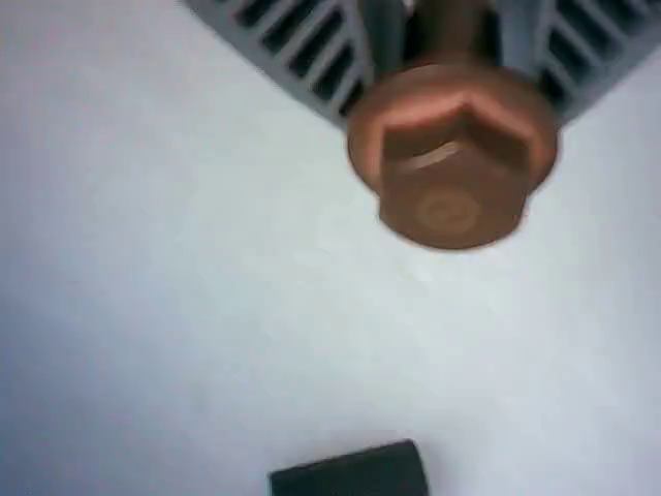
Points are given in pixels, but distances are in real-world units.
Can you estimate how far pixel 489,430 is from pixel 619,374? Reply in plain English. 0.075 m
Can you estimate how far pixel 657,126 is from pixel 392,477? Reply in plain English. 0.226 m
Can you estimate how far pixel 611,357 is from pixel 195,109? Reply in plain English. 0.254 m
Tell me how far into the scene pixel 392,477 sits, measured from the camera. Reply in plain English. I'd estimate 0.268 m.
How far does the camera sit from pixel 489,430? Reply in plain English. It's 0.268 m away.
